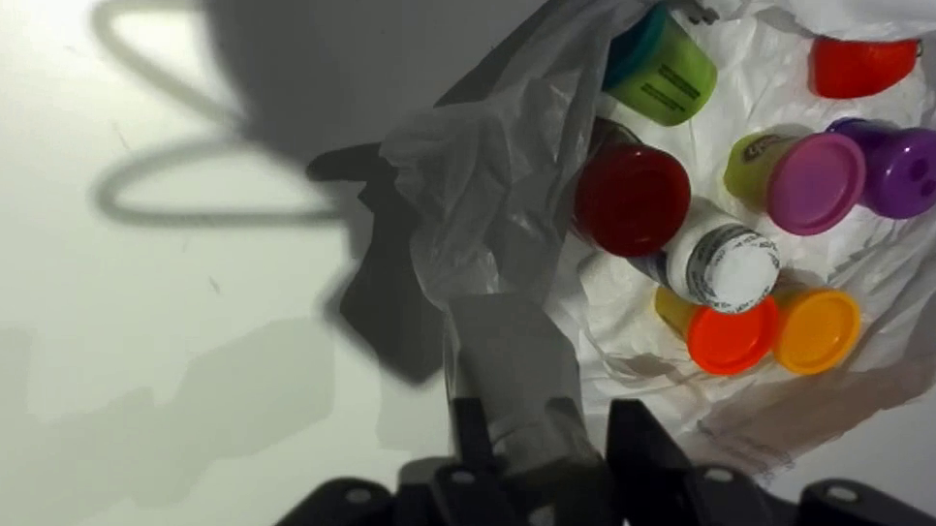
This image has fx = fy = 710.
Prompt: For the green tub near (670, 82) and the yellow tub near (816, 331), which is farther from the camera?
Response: The yellow tub is deeper.

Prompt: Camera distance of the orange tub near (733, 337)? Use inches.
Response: The orange tub near (733, 337) sits about 15.2 in away.

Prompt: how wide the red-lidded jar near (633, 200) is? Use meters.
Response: It's about 0.045 m across.

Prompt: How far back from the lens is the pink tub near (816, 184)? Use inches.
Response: I'd estimate 14.2 in.

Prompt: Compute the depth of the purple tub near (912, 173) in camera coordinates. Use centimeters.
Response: The camera is 36.4 cm from the purple tub near (912, 173).

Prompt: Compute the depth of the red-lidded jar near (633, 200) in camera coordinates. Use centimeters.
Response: It's 28.0 cm away.

